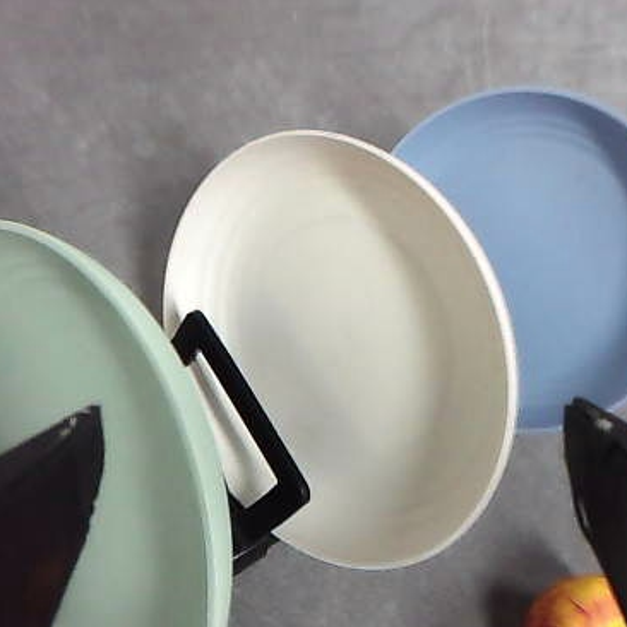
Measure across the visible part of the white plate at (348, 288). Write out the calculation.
Real size ≈ 19.4 cm
Opposite edges: (246, 145), (458, 535)
Apparent size = √((458 - 246)² + (535 - 145)²) = 444 px
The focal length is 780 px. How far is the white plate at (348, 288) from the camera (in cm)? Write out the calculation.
Distance from the camera = focal length · real size / apparent size = 780 · 19.4 / 444 = 34.1 cm
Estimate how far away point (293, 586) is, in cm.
40.5
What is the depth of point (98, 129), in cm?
51.3
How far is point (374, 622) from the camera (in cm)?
41.0
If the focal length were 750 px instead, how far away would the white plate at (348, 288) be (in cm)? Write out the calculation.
Distance from the camera = focal length · real size / apparent size = 750 · 19.4 / 444 = 32.8 cm
